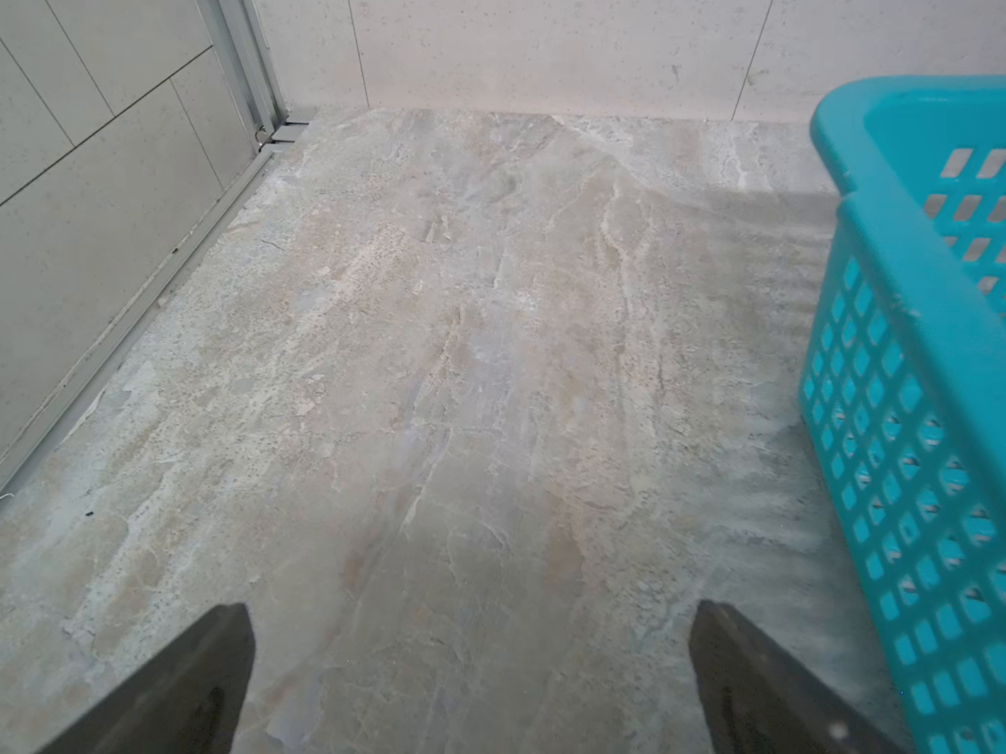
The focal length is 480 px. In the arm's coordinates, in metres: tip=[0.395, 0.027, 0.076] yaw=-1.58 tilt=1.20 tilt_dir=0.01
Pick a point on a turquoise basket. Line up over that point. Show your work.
Turquoise basket: at (987, 383)
Spot straight below the gripper: (496, 671)
Offset right in the image ≈ 0.098 m
Offset up in the image ≈ 0.028 m
Image right, in the arm's axes = (cos(yaw), sin(yaw)) = (cos(-1.58), sin(-1.58)) = (-0.009, -1.000)
Image up, in the arm's axes = (-sin(yaw), cos(yaw)) = (1.000, -0.009)
Move = offset right * image right + offset up * image up = 0.098 * (-0.009, -1.000) + 0.028 * (1.000, -0.009) = (0.027, -0.098) m
New position = tip + move = (0.395, 0.027) + (0.027, -0.098) = (0.422, -0.071) m
Distance to move = sqrt(0.027^2 + (-0.098)^2) = 0.102 m
Lined up to begin with (within 0.02 m)? 0.102 >= 0.02, so no
